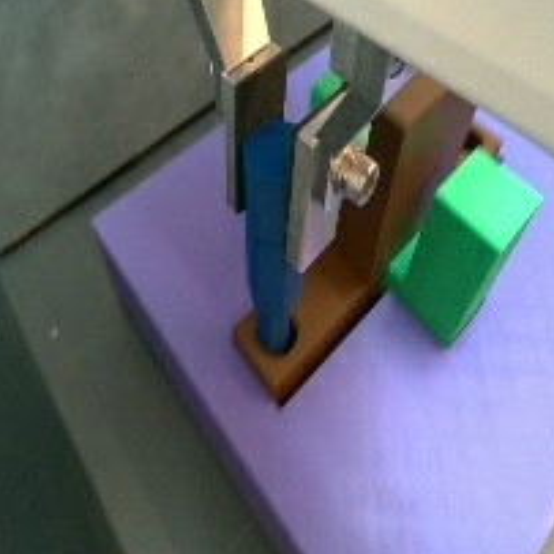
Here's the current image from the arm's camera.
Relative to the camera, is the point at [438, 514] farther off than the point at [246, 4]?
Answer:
Yep.
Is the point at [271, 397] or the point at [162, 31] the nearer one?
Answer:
The point at [271, 397] is nearer.
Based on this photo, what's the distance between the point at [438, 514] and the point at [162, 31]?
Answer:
Roughly 0.308 m.
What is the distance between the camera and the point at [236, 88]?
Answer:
Looks like 0.129 m.
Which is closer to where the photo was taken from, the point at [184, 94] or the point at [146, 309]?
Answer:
The point at [146, 309] is nearer the lens.
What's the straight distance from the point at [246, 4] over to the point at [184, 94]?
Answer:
My estimate is 0.234 m.
